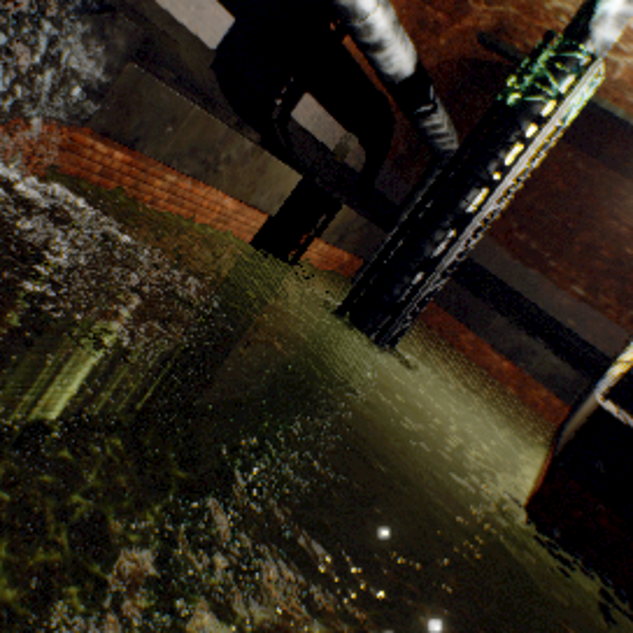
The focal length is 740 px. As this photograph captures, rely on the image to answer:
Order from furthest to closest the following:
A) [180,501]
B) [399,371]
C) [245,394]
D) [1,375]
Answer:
[399,371] > [245,394] > [180,501] > [1,375]

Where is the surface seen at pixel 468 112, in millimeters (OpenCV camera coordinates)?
(4038, -5523, 19883)

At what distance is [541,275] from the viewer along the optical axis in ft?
62.6

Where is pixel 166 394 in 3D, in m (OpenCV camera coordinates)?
(-2.37, 1.18, 11.61)

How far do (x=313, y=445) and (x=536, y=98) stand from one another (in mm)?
5593

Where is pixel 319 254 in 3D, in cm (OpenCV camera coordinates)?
(3, -111, 1286)

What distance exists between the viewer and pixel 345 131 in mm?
15847

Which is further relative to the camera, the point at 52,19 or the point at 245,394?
the point at 245,394

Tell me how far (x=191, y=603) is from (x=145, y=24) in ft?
23.7

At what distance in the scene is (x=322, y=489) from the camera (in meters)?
15.8

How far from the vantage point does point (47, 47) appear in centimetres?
537

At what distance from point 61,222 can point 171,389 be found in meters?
5.09

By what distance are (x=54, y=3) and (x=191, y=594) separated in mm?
7336

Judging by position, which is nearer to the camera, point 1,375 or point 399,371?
point 1,375

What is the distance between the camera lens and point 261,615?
401 inches

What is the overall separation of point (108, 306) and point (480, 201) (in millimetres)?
4801

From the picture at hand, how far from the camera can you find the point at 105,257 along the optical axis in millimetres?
7919

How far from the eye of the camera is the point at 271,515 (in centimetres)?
1318

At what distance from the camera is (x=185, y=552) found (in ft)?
34.1

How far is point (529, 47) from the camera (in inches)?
565

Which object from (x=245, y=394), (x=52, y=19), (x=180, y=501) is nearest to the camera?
(x=52, y=19)

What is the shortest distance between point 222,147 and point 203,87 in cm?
207
